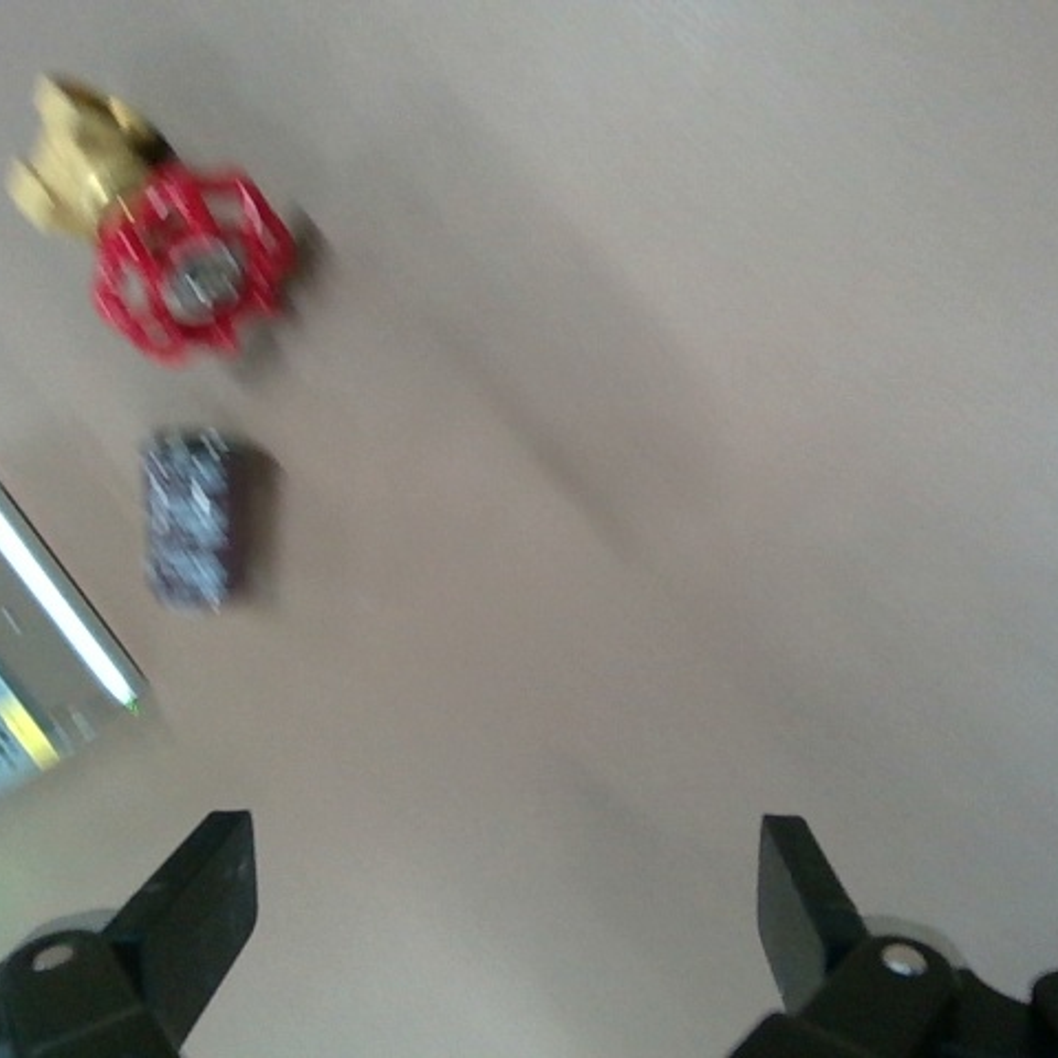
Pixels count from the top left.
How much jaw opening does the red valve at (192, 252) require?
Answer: 1.9 in
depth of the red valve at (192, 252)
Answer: 8.0 in
